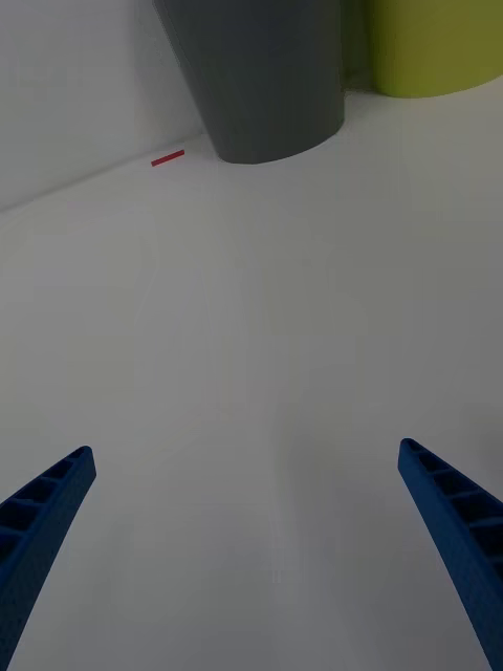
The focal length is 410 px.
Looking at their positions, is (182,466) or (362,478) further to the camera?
(182,466)

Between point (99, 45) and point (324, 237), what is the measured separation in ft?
1.27

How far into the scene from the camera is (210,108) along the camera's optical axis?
1.410 feet

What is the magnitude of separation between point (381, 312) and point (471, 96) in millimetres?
322

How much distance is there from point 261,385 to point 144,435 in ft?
0.23

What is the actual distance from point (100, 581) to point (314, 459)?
10.9 cm

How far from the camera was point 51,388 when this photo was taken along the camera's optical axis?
0.28 metres

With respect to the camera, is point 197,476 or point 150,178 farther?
point 150,178

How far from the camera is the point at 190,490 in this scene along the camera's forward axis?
7.83 inches

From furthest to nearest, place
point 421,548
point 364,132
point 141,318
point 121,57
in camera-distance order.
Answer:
point 121,57
point 364,132
point 141,318
point 421,548

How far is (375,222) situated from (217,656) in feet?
0.92

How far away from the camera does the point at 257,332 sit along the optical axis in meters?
0.26

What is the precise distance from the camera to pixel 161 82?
1.691 ft

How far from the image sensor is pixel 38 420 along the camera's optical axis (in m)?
0.26

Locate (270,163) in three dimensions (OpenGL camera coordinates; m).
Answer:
(0.022, 0.188, -0.442)

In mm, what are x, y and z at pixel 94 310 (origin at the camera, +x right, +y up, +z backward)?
(-126, 22, -333)

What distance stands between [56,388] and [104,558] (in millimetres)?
131

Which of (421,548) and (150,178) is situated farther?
(150,178)

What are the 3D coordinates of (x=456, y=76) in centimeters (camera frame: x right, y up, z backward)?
(21.3, 27.0, -42.1)

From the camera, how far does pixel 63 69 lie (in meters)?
0.48

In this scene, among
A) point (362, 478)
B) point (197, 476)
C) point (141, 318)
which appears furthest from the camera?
point (141, 318)

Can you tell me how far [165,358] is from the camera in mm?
270

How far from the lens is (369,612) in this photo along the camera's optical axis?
146mm
